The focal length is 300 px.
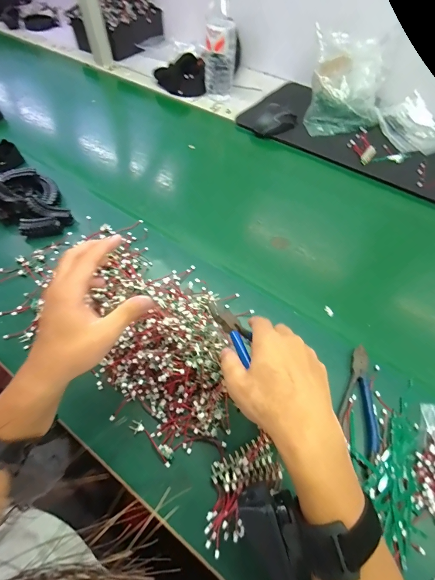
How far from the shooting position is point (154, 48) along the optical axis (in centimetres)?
100.9

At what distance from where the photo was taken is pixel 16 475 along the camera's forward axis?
0.271m

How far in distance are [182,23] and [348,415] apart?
48.95 inches

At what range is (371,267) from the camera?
26.99 inches

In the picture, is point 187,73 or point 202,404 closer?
point 202,404

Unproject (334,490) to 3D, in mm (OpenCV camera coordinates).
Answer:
(82, 141, 208)

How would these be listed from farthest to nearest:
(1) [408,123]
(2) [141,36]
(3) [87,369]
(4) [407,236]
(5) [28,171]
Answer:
(2) [141,36] → (1) [408,123] → (4) [407,236] → (5) [28,171] → (3) [87,369]

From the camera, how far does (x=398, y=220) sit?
24.74 inches

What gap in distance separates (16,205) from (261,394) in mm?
512

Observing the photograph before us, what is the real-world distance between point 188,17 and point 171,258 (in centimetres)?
96.2

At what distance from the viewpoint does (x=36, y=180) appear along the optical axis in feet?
1.773

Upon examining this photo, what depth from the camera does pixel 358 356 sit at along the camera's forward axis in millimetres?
385

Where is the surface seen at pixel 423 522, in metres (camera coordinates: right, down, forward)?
(0.216, 0.243, 0.309)

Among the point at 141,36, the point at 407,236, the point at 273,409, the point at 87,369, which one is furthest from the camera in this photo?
the point at 141,36

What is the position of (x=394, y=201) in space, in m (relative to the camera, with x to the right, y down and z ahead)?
(0.372, -0.186, 0.622)

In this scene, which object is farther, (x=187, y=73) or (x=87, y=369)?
(x=187, y=73)

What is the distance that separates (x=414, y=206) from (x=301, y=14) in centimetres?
67.8

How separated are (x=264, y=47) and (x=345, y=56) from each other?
1.101ft

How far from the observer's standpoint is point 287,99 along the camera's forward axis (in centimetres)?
83.0

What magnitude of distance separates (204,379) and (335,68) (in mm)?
766

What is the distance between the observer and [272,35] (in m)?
0.902

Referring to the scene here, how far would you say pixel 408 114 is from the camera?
0.740 metres

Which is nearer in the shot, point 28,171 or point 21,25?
point 28,171
